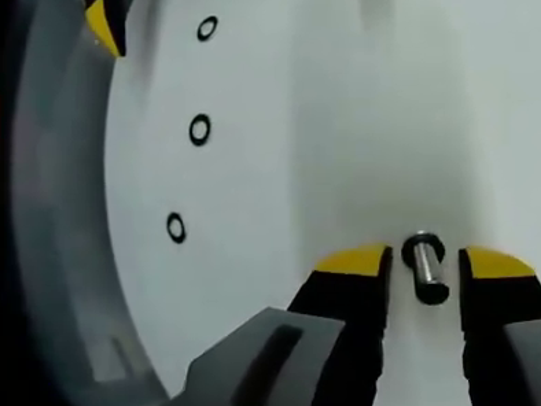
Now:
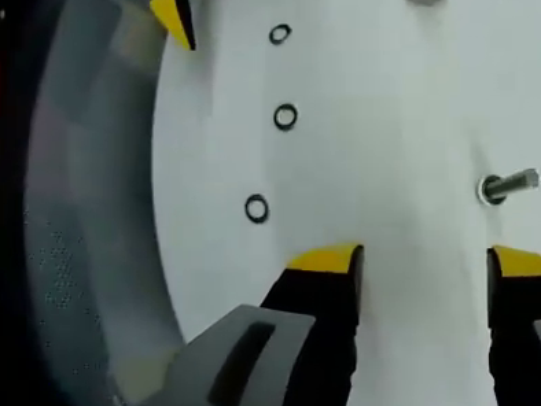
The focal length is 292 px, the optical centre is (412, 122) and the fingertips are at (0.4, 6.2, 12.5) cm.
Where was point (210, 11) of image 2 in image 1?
[160, 2]
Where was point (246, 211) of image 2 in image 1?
[168, 230]
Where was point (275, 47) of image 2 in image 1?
[202, 44]
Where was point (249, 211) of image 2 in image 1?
[170, 231]
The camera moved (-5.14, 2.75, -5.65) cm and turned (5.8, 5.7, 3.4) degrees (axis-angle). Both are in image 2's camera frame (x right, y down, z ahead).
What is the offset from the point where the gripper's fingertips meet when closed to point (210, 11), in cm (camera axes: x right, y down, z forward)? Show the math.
Match in image 1: (160, 2)
Lens distortion: too large to triangulate
Estimated depth: about 20.4 cm
Right of the camera: about -18.4 cm
Down from the camera: about -10.1 cm
From the fingertips = (right, down, depth) - fingertips = (-18.4, -10.1, 20.4) - (0.4, 6.2, 12.5) = (-18.8, -16.3, 7.9) cm
Would closing now pinch that exact spot? no
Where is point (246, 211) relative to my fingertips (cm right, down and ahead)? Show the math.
Match in image 1: (168, 230)
Lens distortion: too large to triangulate
Estimated depth: about 15.8 cm
Right of the camera: about -10.6 cm
Down from the camera: about 5.7 cm
From the fingertips = (right, down, depth) - fingertips = (-10.6, 5.7, 15.8) - (0.4, 6.2, 12.5) = (-11.0, -0.5, 3.3) cm
Would closing now pinch that exact spot? no
